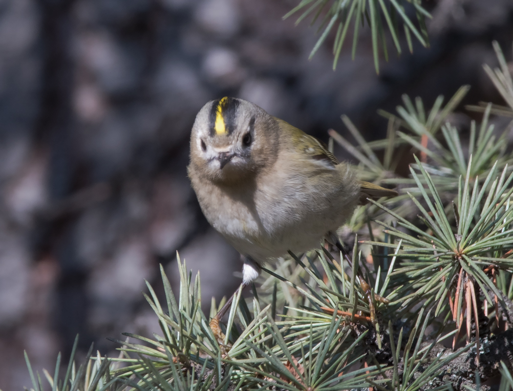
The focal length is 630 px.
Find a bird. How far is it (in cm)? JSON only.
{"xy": [269, 184], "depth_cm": 14.2}
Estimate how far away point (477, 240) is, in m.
0.102
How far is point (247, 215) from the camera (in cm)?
14.0
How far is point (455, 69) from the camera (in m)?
0.207
